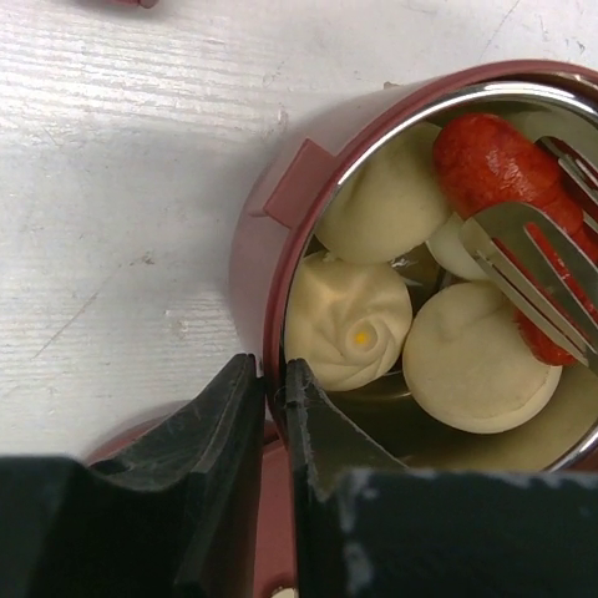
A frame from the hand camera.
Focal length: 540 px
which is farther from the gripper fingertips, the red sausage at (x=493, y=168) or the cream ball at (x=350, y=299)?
the red sausage

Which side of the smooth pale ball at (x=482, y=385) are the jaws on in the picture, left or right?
left

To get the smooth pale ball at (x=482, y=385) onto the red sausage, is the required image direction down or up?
up

